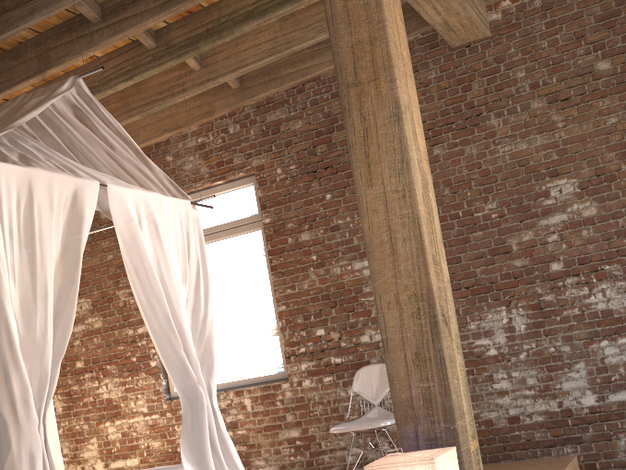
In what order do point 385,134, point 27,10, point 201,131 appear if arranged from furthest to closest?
point 201,131 → point 27,10 → point 385,134

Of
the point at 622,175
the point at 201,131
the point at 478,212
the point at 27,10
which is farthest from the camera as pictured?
the point at 201,131

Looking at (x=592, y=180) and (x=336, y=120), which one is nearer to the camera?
(x=592, y=180)

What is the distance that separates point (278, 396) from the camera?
6.80 metres

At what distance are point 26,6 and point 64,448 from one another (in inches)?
173

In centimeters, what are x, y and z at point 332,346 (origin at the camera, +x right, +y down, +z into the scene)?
(16, 91, 662)

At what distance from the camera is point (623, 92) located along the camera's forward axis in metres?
5.81

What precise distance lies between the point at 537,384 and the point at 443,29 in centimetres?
263

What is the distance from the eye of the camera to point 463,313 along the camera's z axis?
6166mm

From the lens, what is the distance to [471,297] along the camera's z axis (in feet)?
20.2

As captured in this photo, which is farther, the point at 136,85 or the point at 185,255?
the point at 136,85

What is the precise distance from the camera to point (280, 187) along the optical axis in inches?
273

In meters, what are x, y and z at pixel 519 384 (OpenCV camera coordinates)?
(1.54, 1.11, 5.93)

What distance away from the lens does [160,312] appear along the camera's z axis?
4.61m

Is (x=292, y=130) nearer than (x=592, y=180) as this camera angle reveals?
No

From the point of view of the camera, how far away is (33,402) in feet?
11.7

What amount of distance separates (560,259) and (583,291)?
281mm

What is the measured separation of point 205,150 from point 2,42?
2007 millimetres

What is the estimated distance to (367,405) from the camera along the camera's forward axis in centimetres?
644

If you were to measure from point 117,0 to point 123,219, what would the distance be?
175cm

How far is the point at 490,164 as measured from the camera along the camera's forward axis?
6.18m

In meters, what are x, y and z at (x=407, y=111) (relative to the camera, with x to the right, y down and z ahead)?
(0.43, -0.56, 3.78)

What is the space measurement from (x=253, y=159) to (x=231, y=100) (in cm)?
54
